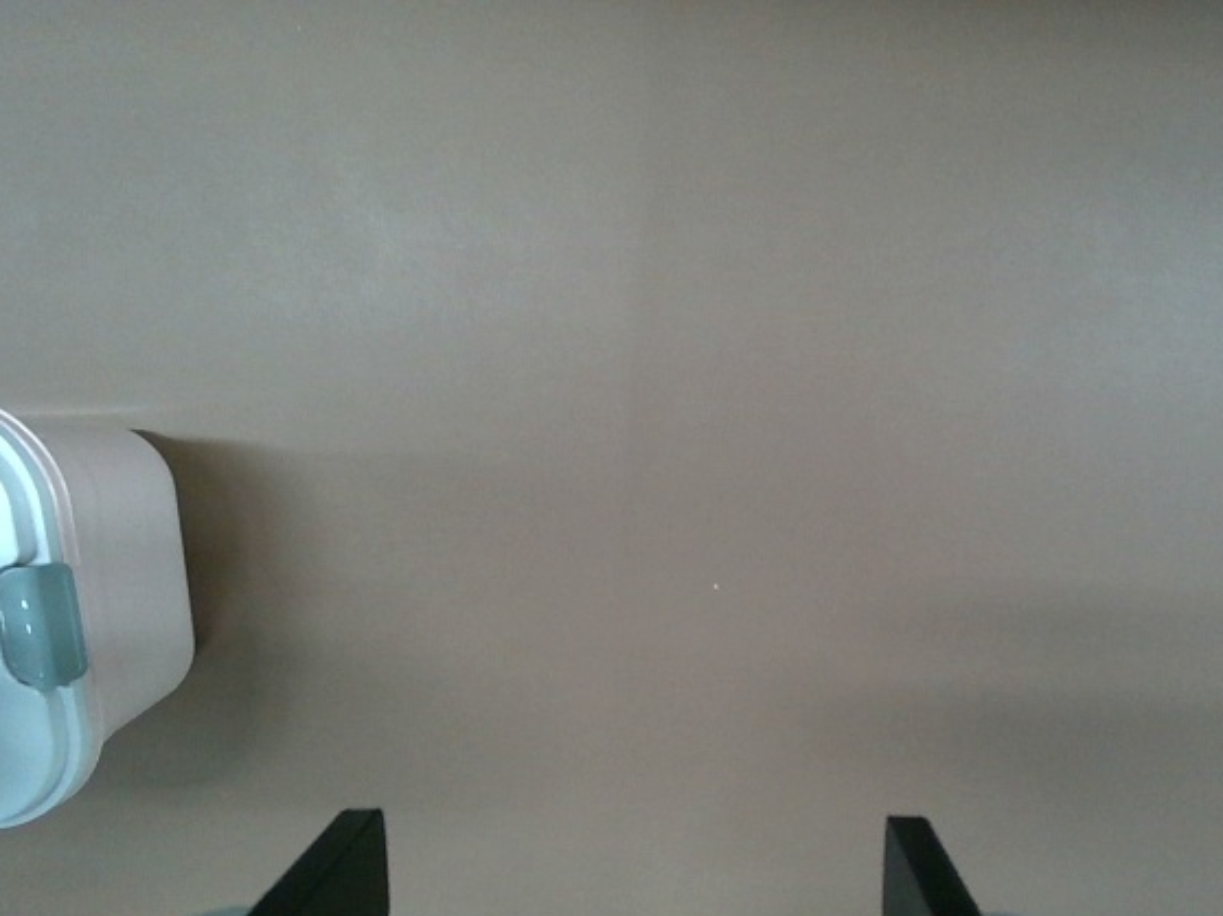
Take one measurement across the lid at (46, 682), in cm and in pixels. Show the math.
Physical size: about 19.8 cm
Edge pixels: (46, 454), (46, 811)
Apparent size = 811 - 454 = 357 px
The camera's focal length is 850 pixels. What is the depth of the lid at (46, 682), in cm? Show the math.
Distance = focal length * physical size / apparent size = 850 * 19.8 / 357 = 47.1 cm
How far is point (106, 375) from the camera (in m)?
0.575
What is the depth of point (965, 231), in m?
0.544
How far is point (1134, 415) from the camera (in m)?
0.558
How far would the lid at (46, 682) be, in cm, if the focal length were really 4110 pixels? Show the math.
Distance = focal length * physical size / apparent size = 4110 * 19.8 / 357 = 227.9 cm
